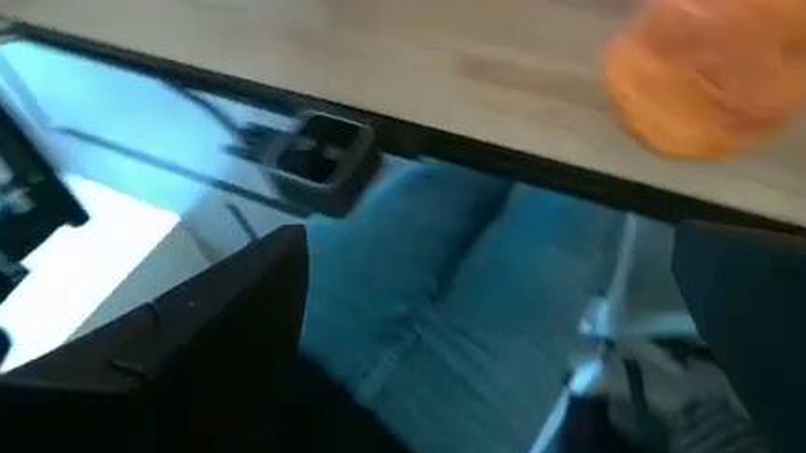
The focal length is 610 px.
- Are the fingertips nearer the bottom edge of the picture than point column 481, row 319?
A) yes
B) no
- B
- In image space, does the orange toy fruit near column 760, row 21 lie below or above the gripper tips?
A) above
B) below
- A
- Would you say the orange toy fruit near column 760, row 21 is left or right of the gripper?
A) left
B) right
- B
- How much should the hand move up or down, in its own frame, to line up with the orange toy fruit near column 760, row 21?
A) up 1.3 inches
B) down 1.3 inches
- A
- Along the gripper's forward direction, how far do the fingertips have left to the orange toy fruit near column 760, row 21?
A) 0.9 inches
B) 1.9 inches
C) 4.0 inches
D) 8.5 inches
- B
